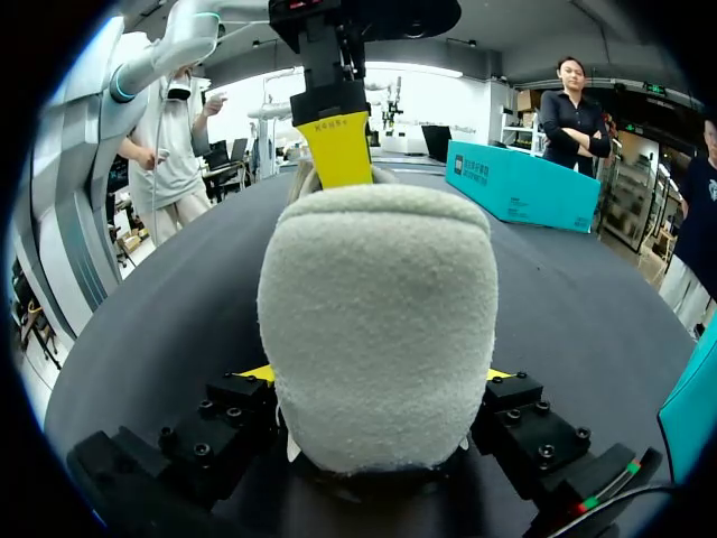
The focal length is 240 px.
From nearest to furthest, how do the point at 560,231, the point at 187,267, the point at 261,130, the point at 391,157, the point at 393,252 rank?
the point at 393,252, the point at 187,267, the point at 560,231, the point at 391,157, the point at 261,130

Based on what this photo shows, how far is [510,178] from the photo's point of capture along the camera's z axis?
0.352 meters

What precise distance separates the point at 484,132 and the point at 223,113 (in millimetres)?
4716

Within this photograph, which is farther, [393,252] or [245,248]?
[245,248]

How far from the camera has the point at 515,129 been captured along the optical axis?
10.544 ft

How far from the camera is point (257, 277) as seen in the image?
8.99 inches

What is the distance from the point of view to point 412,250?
0.050 meters

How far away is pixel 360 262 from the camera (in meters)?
0.050

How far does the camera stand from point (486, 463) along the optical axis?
3.40 inches

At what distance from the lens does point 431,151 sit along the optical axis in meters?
1.417

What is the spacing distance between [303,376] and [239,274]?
226mm

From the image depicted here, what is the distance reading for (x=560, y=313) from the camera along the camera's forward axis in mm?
185

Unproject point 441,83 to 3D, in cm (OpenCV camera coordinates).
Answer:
(120.1, -351.3, 310.8)

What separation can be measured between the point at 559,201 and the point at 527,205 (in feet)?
0.311

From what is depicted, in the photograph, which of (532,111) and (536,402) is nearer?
(536,402)

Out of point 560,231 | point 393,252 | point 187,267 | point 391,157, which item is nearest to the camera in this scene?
point 393,252

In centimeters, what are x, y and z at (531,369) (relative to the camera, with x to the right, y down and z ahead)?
(11.5, 6.9, 13.7)

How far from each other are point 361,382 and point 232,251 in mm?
304

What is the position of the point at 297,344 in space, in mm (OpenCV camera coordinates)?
(-19, 17, 54)

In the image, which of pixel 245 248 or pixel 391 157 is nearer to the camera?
pixel 245 248

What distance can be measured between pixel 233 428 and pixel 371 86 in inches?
70.68

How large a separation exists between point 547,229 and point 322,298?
1.666 feet

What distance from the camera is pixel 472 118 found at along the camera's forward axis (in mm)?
3408
